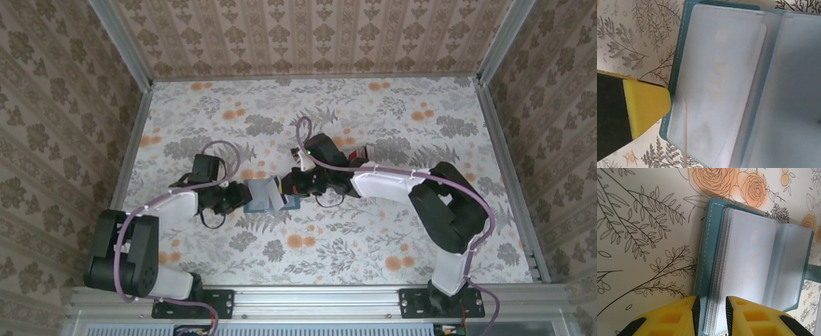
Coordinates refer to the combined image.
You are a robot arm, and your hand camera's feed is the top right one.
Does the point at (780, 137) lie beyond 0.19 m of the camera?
nope
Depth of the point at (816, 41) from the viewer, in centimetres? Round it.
13 cm or so.
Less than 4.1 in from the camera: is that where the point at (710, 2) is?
nope
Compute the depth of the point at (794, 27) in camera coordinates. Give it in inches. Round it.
Around 6 in.
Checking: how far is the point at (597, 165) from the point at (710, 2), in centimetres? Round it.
23 cm
